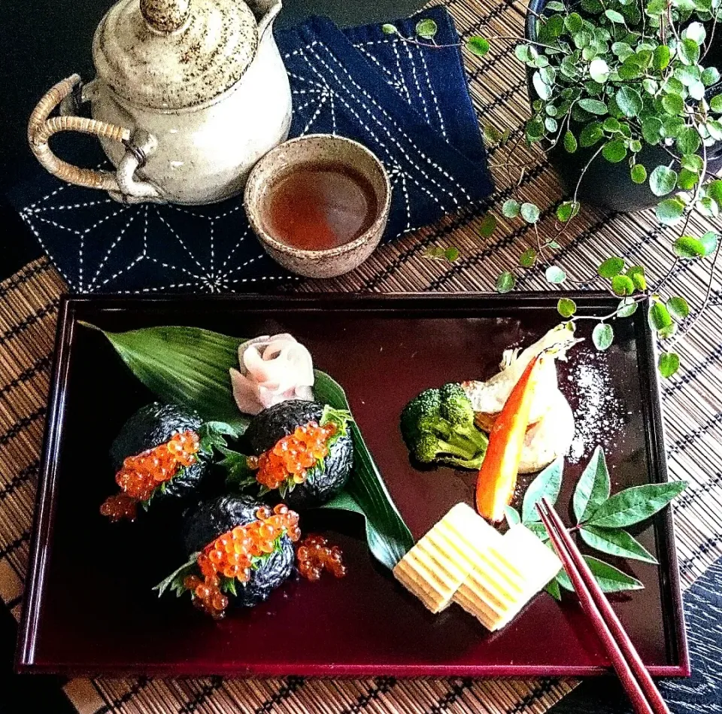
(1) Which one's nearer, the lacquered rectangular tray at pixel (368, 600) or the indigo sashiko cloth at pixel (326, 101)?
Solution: The lacquered rectangular tray
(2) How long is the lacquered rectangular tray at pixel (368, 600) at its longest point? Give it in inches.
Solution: ~13.3 inches
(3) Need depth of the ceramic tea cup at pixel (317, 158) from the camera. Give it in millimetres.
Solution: ~749 millimetres
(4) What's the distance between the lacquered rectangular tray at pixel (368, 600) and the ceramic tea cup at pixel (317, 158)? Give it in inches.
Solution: ~10.0 inches
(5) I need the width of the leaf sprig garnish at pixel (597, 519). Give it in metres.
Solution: ~0.080 metres
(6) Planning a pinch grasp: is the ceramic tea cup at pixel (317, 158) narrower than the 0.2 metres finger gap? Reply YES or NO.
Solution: YES
